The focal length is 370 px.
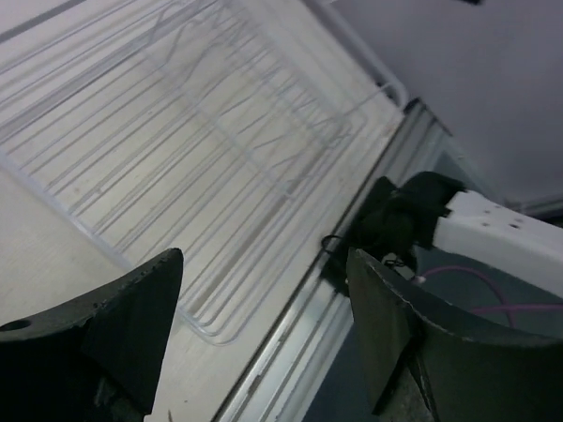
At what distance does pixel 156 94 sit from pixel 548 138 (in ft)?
2.013

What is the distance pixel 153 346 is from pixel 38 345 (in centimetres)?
5.5

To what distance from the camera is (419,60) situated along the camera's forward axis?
0.623m

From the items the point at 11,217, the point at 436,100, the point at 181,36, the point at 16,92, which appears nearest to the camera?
the point at 11,217

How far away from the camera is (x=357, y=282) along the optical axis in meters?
0.130

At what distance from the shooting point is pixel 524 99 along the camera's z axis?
0.577 m

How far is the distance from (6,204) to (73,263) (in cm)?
8.4

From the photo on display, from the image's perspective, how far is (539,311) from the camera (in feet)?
2.254

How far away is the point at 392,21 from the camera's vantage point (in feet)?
1.968

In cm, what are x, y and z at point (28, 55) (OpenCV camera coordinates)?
(-27.5, -16.9, 39.4)

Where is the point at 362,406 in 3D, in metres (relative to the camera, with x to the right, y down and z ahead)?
(0.107, 0.258, 0.479)

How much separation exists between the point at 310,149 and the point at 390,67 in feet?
0.863

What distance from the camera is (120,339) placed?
0.308 feet

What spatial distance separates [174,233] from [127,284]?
12.86 inches

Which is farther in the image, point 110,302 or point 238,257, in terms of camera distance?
point 238,257

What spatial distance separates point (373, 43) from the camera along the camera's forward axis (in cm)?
64.6

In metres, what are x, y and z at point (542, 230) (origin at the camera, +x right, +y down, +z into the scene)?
(0.264, 0.019, 0.366)

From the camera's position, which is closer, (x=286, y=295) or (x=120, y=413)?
(x=120, y=413)

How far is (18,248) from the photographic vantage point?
351 mm

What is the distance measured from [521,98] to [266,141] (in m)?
0.417

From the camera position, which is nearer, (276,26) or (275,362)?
(275,362)

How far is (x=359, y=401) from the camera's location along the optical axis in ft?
1.571

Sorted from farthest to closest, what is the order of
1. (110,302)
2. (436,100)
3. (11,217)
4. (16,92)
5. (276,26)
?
1. (436,100)
2. (276,26)
3. (16,92)
4. (11,217)
5. (110,302)
